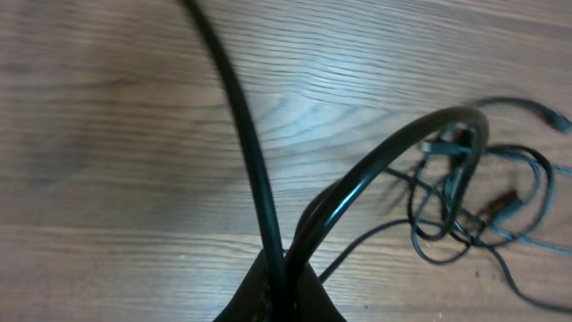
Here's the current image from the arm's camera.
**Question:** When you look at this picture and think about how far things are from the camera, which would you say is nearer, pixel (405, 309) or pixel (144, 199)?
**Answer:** Looks like pixel (144, 199).

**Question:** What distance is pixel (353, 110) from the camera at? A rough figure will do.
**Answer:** The camera is 25 cm from pixel (353, 110).

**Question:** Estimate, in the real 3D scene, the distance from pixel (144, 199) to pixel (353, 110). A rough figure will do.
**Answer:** Around 19 cm.

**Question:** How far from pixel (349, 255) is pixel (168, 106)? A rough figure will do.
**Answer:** Roughly 21 cm in a straight line.

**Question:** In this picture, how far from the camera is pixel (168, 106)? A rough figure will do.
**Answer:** It's roughly 23 cm from the lens.

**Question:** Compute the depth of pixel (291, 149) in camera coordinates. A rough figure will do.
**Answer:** Looks like 25 cm.

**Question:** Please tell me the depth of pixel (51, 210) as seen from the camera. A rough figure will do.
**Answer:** Approximately 23 cm.

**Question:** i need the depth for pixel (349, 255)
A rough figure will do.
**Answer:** Its depth is about 28 cm.

